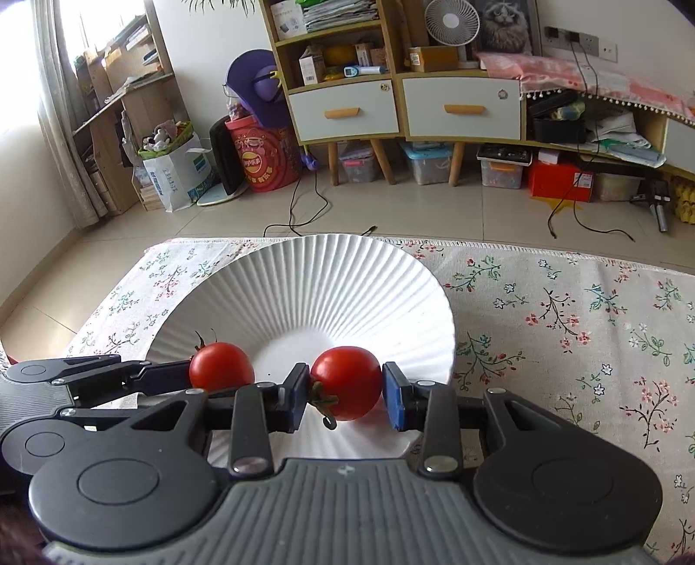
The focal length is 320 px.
From where the picture was taken, the floral tablecloth at (564, 312) is about 0.203 meters away.
The depth of the spot at pixel (408, 232) is 0.881 meters.
The spot at pixel (383, 62) and the floral tablecloth at (564, 312) are 1.014 meters apart.
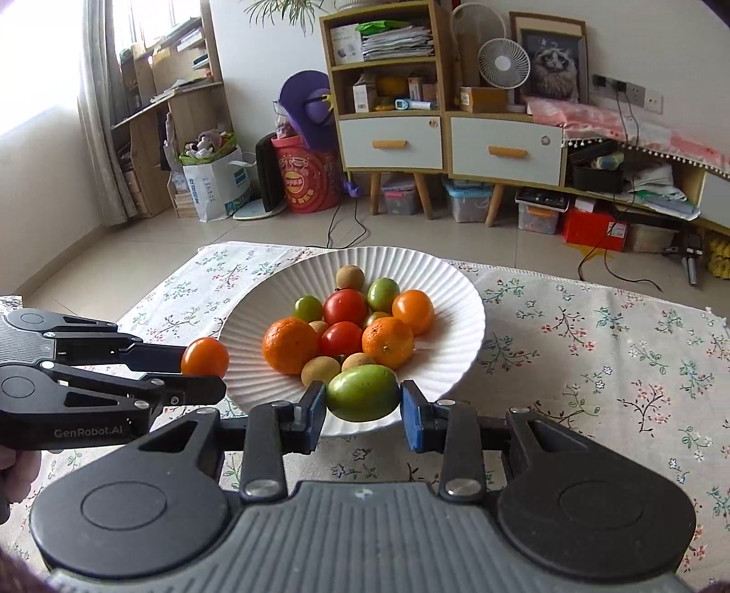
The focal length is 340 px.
From where the picture was taken, the spot at pixel (316, 334) is about 0.244 meters away.
The depth of the green fruit at (363, 392) is 0.130 meters.
The green fruit at (363, 392) and the spot at pixel (326, 232) are 1.129 meters apart.
